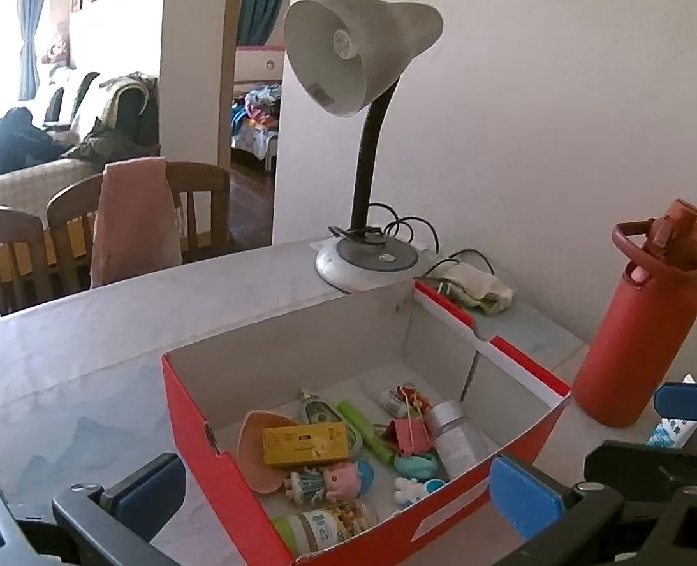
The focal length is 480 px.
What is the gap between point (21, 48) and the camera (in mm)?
3317

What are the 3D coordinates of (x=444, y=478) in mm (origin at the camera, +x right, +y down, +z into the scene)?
(86, 171, 392)

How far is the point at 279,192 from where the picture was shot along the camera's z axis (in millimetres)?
1284

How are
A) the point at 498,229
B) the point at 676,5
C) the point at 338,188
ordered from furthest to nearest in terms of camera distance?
the point at 338,188
the point at 498,229
the point at 676,5

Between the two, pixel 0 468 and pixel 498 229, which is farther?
pixel 498 229

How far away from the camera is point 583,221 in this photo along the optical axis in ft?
2.157

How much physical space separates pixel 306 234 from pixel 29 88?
160.99 inches

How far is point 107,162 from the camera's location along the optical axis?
167.1cm

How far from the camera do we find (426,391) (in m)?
0.503

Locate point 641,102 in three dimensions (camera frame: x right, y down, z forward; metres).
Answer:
(0.401, -0.262, 0.536)

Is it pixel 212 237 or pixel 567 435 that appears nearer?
pixel 567 435

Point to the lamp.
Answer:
[363, 64]

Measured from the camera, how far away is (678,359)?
22.72 inches

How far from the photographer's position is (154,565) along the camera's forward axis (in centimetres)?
5.8

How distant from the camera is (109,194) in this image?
0.962 m

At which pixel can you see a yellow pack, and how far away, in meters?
(304,445), 0.367 meters

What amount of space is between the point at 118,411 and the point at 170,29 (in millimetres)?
1867

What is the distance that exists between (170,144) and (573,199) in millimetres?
1828

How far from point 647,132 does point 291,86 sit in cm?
85.3
